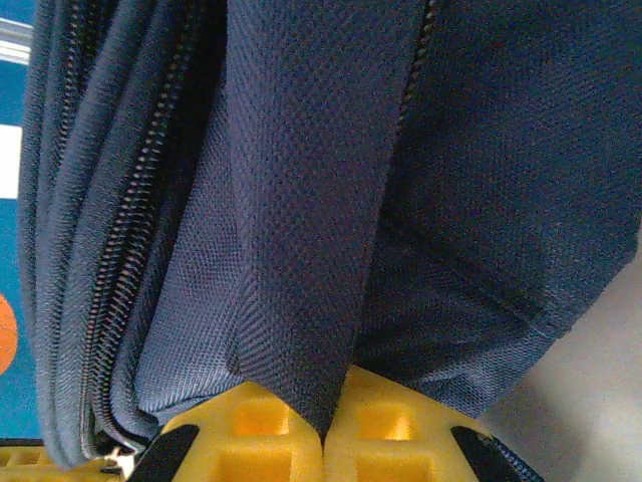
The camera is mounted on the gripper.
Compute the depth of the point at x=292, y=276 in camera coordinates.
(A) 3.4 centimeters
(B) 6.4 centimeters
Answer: B
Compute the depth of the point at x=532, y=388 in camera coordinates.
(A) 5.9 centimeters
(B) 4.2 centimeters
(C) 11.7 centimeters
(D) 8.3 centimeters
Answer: C
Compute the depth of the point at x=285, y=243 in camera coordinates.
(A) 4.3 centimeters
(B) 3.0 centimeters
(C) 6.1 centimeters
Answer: C
